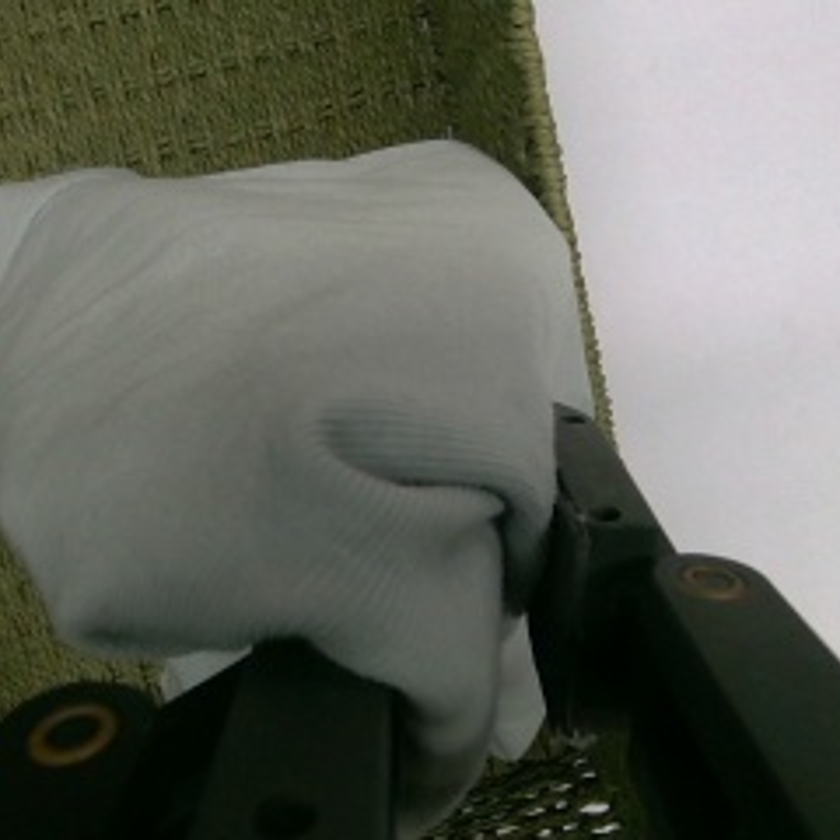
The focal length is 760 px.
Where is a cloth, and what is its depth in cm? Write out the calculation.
Position in the image: (274, 341)
Opposite edges: (0, 523), (552, 477)
Span in the image = √((552 - 0)² + (523 - 477)²) = 554 px
Actual span ≈ 6.0 cm
Depth = focal length × actual span / span in the image = 760 × 6.0 / 554 = 8.2 cm
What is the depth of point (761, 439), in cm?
32.9
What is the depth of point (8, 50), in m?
0.285
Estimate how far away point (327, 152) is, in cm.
29.7
